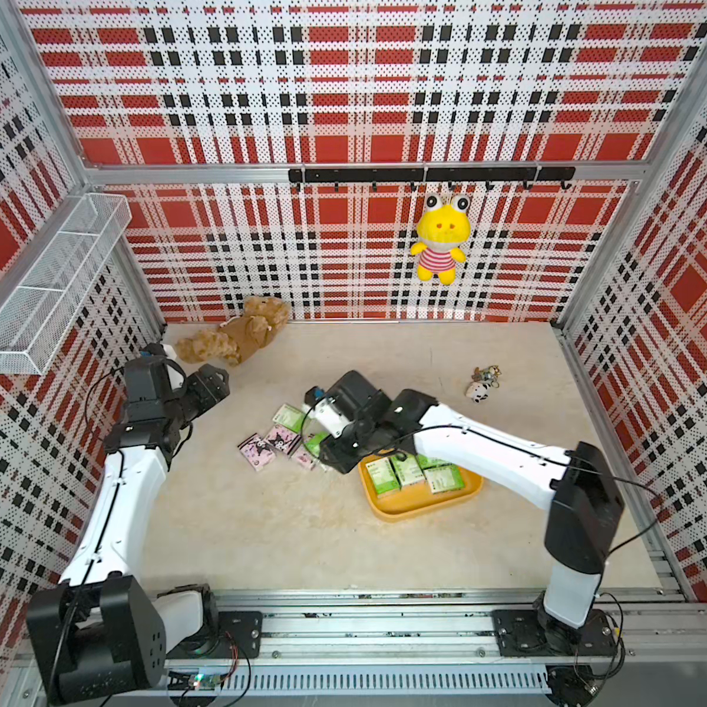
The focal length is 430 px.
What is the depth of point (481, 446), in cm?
52.4
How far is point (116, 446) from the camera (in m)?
0.550
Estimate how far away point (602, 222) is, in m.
1.030
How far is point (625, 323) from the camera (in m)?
1.028
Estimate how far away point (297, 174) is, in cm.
89.4
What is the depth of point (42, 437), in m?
0.808
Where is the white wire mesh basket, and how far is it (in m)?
(20, 339), 0.694 m
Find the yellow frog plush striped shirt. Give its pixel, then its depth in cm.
(445, 225), 92.5 cm
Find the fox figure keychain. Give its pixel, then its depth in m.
(491, 374), 1.103 m
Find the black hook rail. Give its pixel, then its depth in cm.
(489, 174), 90.5 cm
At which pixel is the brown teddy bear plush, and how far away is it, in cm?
(233, 340), 107.4 cm
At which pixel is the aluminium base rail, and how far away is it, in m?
(340, 641), 0.746 m
